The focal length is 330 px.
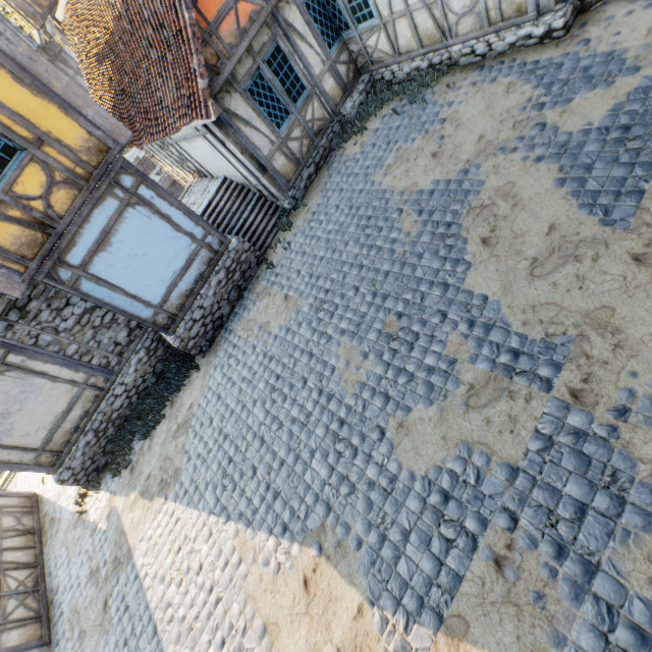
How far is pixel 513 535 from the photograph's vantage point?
3830mm

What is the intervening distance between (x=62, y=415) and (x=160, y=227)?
19.0ft

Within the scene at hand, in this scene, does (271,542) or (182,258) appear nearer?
(271,542)

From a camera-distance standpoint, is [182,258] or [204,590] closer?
[204,590]

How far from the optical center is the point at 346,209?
8195 mm

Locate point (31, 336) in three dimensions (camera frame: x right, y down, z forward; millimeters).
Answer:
(-7121, 258, 7871)

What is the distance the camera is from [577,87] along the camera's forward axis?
5852 mm

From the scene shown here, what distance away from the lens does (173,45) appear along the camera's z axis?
257 inches

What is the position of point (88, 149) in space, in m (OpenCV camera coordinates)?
(-4.71, -3.50, 6.45)

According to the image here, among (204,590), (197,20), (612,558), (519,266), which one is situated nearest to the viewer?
(612,558)

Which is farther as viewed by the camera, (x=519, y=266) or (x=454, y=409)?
(x=519, y=266)

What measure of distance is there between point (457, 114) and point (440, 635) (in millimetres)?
9218

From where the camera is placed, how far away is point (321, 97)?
9.20m

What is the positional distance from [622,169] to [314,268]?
571 centimetres

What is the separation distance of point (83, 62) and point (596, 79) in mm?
14309

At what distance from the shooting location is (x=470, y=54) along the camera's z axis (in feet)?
25.1

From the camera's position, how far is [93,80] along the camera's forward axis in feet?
35.0

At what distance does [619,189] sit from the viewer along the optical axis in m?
4.73

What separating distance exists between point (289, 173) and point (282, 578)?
929cm

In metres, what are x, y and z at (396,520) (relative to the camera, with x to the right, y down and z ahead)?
(1.00, 2.75, 4.61)

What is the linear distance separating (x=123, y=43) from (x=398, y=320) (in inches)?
376

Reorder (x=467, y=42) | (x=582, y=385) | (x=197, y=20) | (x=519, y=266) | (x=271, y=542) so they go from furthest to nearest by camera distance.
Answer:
(x=467, y=42)
(x=197, y=20)
(x=271, y=542)
(x=519, y=266)
(x=582, y=385)

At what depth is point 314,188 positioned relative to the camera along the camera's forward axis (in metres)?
9.46
